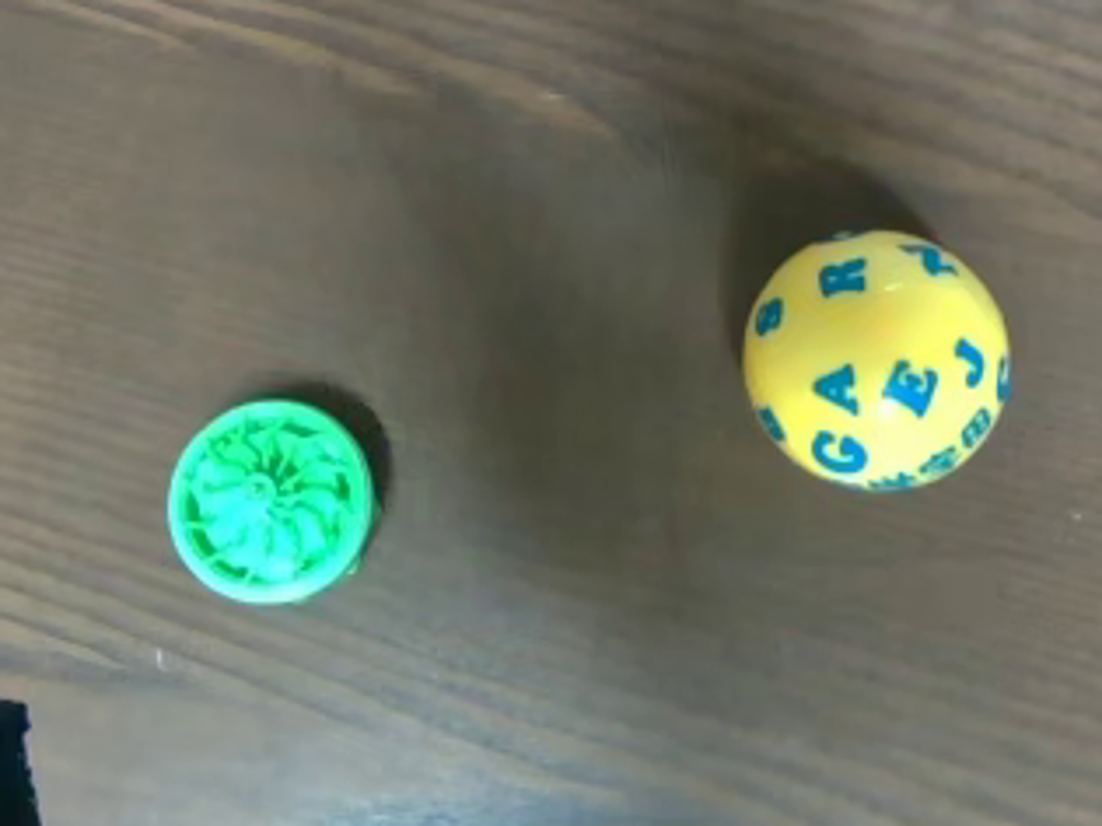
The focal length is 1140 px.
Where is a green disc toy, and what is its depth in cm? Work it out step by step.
Location: (274, 498)
Opposite edges: (177, 549), (361, 456)
Size in pixels = sqrt((361 - 177)^2 + (549 - 456)^2) = 206 px
Actual size: about 5.2 cm
Depth = focal length * actual size / size in pixels = 1140 * 5.2 / 206 = 28.8 cm
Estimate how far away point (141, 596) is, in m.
0.306
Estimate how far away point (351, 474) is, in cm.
29.2
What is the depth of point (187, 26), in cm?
35.0
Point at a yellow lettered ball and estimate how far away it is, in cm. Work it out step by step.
Location: (872, 330)
Opposite edges: (743, 360), (1009, 360)
Size in pixels = 1009 - 743 = 266 px
Actual size: about 6.2 cm
Depth = focal length * actual size / size in pixels = 1140 * 6.2 / 266 = 26.6 cm
